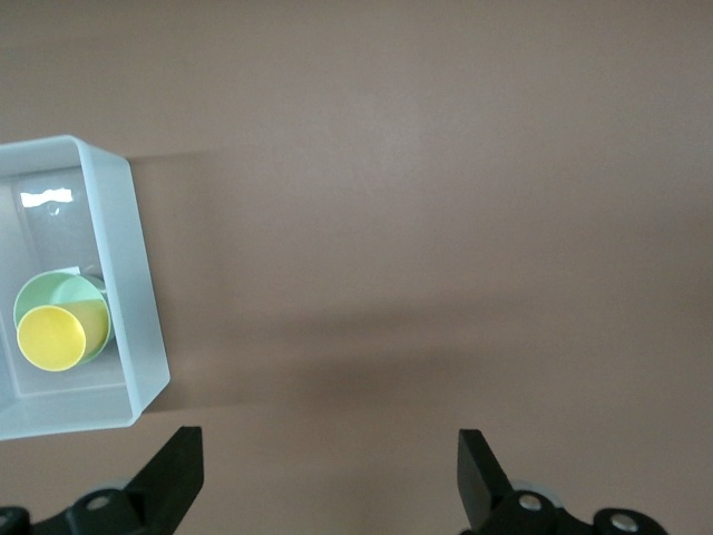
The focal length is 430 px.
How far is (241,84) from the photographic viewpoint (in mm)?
528

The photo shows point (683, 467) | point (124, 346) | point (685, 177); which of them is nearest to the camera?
point (124, 346)

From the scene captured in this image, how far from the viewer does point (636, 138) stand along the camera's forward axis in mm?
519

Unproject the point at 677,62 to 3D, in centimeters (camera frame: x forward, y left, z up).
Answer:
(50.5, -37.5, 24.7)

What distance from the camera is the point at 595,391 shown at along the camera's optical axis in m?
0.565

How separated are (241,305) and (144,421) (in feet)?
0.723

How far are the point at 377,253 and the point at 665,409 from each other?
43.4cm

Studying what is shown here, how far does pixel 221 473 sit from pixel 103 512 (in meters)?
0.568

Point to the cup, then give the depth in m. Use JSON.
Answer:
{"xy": [51, 338], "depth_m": 0.490}

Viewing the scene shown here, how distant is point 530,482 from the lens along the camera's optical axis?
587 millimetres

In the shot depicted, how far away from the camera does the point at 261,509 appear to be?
1.994 ft

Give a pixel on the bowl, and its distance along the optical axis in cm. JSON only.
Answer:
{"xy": [54, 291], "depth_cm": 54.6}

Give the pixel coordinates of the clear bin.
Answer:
[124,245]

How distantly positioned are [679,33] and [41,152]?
0.739 meters

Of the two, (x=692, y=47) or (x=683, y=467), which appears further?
(x=683, y=467)

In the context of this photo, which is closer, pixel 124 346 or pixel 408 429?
pixel 124 346

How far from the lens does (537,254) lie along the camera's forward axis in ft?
1.782

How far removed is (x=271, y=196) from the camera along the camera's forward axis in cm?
54.6

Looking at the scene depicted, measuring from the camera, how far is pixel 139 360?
0.505m

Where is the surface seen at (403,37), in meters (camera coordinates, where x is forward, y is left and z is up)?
(0.513, -0.052, 0.281)
